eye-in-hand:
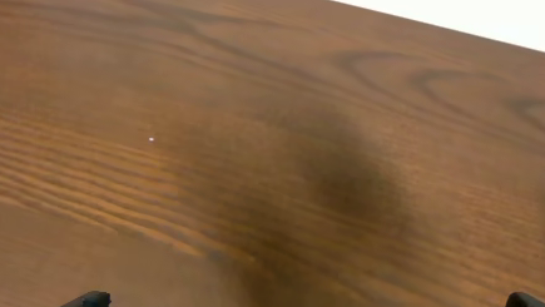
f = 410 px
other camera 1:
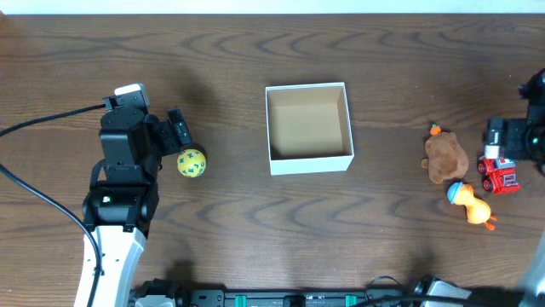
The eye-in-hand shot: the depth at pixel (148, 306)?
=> ~306 mm
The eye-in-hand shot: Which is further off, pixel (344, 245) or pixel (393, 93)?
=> pixel (393, 93)
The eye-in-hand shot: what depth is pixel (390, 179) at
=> ~373 mm
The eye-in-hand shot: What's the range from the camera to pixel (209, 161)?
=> ~376 mm
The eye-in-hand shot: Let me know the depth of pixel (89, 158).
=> ~372 mm
